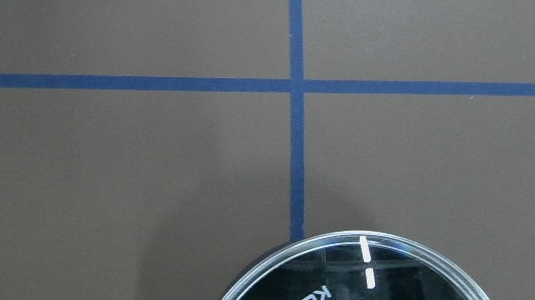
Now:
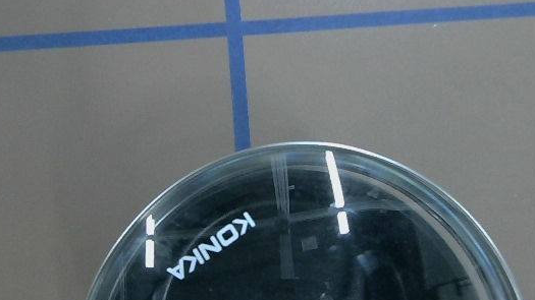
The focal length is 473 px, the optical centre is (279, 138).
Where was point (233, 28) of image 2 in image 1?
[296, 86]
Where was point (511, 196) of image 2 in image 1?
[525, 254]
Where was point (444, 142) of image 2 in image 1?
[472, 202]
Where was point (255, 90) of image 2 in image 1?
[311, 142]
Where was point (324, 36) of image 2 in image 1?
[375, 99]
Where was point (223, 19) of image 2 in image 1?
[288, 77]
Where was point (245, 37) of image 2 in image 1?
[305, 94]
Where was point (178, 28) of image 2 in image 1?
[247, 82]
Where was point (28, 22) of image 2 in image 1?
[112, 64]
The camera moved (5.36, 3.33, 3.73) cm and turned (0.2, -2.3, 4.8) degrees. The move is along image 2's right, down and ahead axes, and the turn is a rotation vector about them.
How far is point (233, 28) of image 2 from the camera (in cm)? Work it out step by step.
In image 1: (296, 86)
Lens distortion: small
Without the rotation = (296, 86) rotated by (-0.2, 2.3, -4.8) degrees = (311, 86)
Shift in x = 311 − 233 = 78 px
Pixels from centre = 311 − 279 = 32 px
Depth = (focal length × move right − pixels from centre × move ahead) ÷ shift = (473 × 5.36 − 32 × 3.73) ÷ 78 = (2535.28 − 119.36) ÷ 78 = 2415.92 ÷ 78 = 31.0 cm
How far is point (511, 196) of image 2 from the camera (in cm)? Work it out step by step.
In image 1: (525, 254)
Lens distortion: small
Without the rotation = (525, 254) rotated by (-0.2, 2.3, -4.8) degrees = (559, 236)
Shift in x = 559 − 511 = 48 px
Pixels from centre = 559 − 279 = 280 px
Depth = (focal length × move right − pixels from centre × move ahead) ÷ shift = (473 × 5.36 − 280 × 3.73) ÷ 48 = (2535.28 − 1044.4) ÷ 48 = 1490.88 ÷ 48 = 31.1 cm
